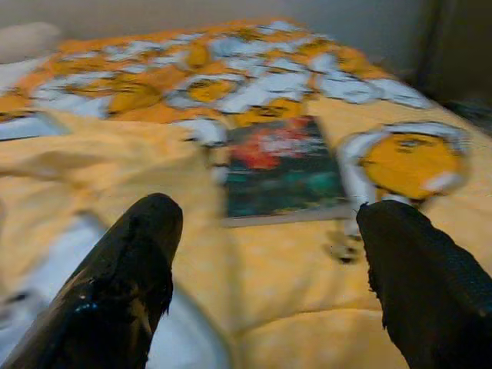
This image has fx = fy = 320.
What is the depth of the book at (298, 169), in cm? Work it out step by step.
Actual size ≈ 13.1 cm
Endpoints: (227, 175), (338, 166)
Apparent size = √((338 − 227)² + (175 − 166)²) = 111 px
Distance = focal length × actual size ÷ apparent size = 320 × 13.1 ÷ 111 = 37.8 cm
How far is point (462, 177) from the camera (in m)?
0.35
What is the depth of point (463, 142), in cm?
40.4
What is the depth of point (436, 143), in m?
0.40
